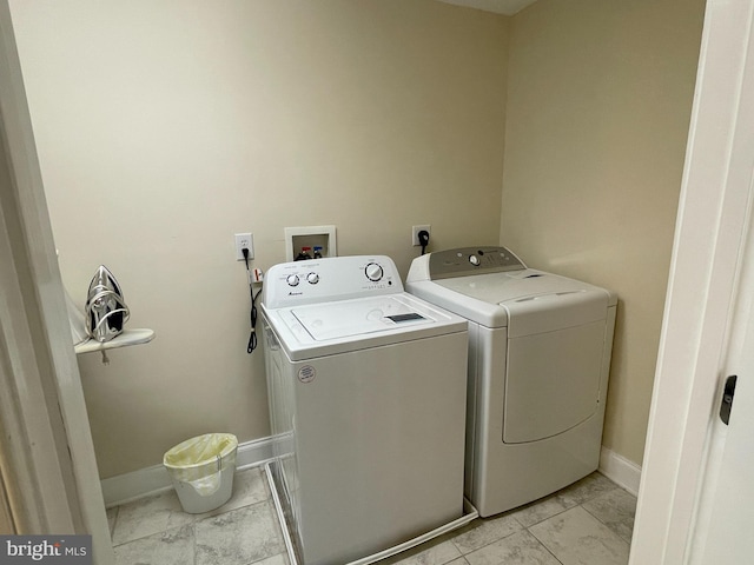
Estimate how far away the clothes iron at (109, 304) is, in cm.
141.6
